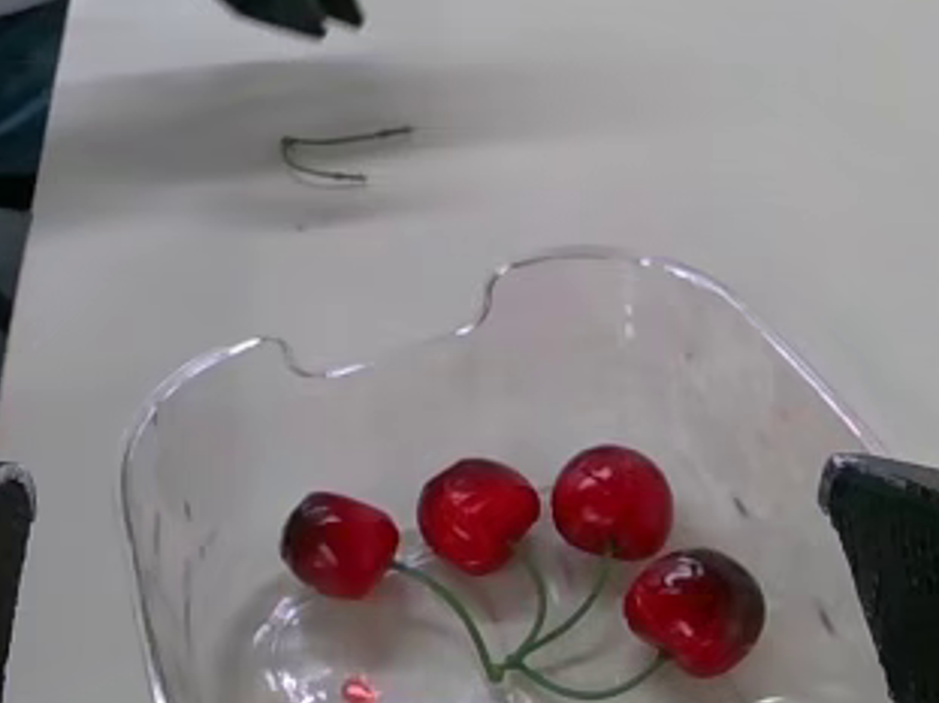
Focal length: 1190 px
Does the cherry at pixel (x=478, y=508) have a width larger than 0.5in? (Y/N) Y.
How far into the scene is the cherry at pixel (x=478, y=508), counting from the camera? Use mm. Around 311mm.
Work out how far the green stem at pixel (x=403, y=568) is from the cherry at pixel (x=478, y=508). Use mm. About 26mm apart.
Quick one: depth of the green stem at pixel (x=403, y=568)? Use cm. Somewhere near 31.6cm.
